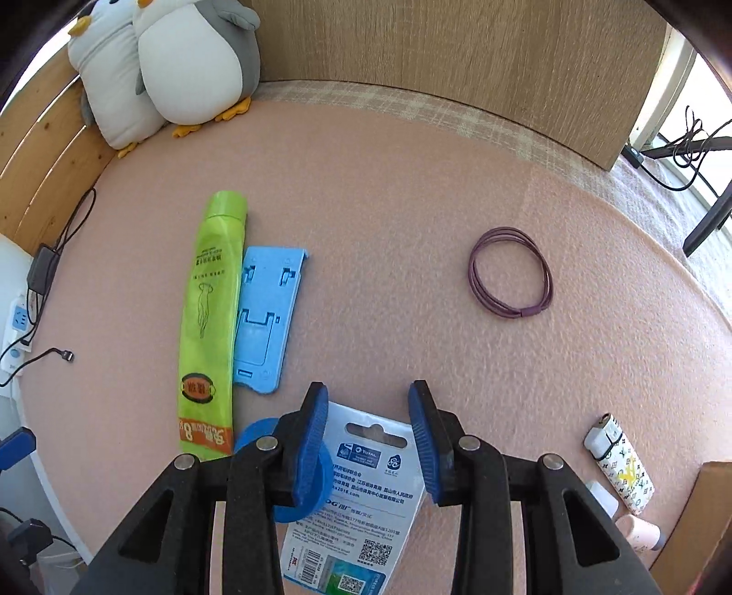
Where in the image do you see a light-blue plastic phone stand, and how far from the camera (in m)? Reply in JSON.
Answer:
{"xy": [268, 316], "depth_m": 0.140}

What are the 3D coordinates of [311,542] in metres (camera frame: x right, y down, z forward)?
(-0.028, 0.114, 0.108)

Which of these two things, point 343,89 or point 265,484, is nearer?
point 265,484

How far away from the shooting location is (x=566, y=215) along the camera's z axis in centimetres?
14.6

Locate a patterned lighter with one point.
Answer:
(620, 462)

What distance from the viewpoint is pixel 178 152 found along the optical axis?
0.699ft

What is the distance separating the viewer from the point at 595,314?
12.6 cm

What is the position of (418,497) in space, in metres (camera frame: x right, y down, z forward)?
(0.023, 0.081, 0.108)

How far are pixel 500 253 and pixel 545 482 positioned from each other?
0.120 m

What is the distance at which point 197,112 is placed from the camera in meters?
0.194

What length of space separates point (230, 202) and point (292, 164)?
60mm

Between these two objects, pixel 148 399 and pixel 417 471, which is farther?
pixel 148 399

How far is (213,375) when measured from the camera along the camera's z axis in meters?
0.126

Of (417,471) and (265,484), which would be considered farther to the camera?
(417,471)

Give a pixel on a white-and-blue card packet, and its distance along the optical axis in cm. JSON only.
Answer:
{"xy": [366, 504], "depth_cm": 11.0}

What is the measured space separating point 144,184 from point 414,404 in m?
0.329

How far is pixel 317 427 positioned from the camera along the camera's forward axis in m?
0.096

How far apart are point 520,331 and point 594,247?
8.9cm

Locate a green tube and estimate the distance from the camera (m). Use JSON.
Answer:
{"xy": [212, 321], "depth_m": 0.133}

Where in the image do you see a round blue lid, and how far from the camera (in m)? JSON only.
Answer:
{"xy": [323, 482], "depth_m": 0.104}

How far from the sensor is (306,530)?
0.110 m

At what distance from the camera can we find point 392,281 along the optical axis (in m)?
0.144

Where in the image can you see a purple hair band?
(510,275)
